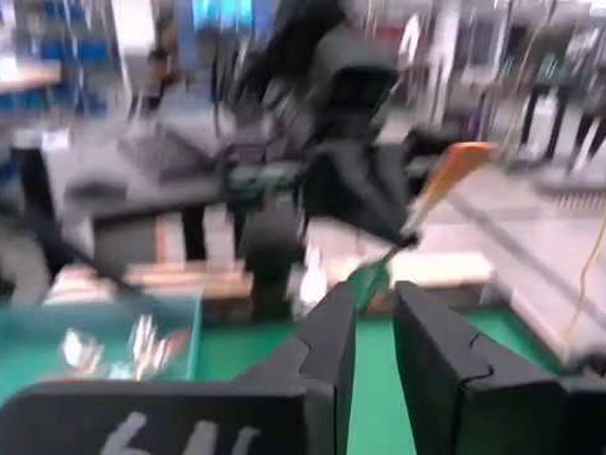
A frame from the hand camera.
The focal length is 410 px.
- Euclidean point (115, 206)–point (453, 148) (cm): 79.7
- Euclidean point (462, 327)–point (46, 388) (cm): 6.4
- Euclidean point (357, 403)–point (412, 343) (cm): 43.0
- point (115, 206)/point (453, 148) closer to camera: point (453, 148)
